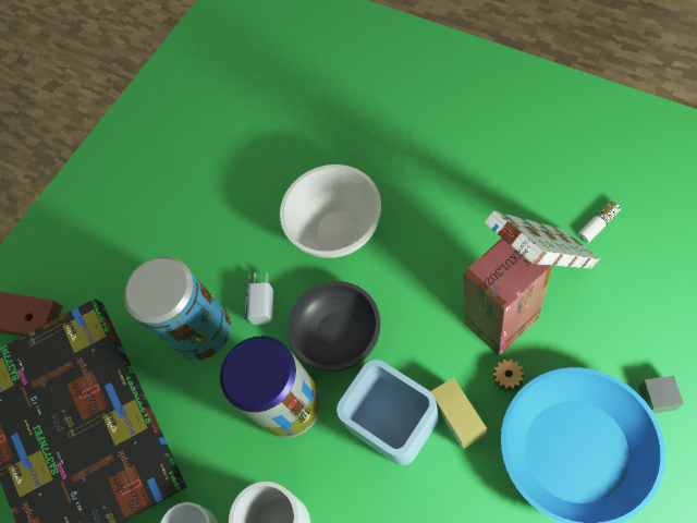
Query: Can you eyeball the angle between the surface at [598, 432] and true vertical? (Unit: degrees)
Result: 90°
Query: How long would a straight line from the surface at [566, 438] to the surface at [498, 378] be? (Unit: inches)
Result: 3 inches
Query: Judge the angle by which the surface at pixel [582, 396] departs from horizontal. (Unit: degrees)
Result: 53°
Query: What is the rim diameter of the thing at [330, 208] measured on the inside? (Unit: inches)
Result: 4 inches
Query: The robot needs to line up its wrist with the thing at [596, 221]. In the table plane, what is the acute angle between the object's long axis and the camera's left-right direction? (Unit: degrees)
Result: 43°
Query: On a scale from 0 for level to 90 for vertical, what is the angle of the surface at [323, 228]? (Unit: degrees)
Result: 2°
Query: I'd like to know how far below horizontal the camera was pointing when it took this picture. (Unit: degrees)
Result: 64°
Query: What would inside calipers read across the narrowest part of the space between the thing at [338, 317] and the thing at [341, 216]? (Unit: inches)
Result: 1 inch
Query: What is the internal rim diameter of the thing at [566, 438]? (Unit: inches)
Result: 5 inches
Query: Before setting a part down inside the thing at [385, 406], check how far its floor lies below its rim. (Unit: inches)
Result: 2 inches
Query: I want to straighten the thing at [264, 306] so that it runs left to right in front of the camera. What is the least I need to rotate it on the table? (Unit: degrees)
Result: 88°
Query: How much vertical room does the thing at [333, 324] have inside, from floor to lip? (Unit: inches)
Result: 1 inch
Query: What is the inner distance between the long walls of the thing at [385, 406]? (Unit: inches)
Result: 2 inches
